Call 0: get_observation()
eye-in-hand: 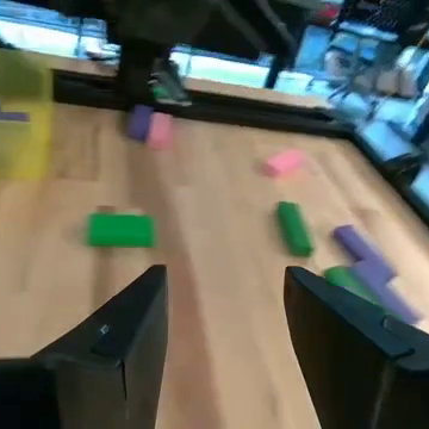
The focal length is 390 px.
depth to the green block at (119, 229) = 35.0 cm
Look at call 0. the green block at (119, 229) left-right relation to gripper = Left
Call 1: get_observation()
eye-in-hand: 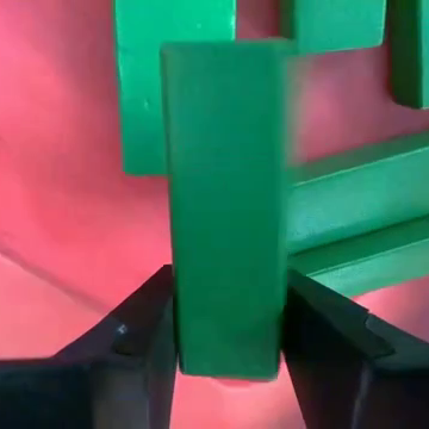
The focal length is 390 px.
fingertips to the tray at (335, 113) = 6.1 cm
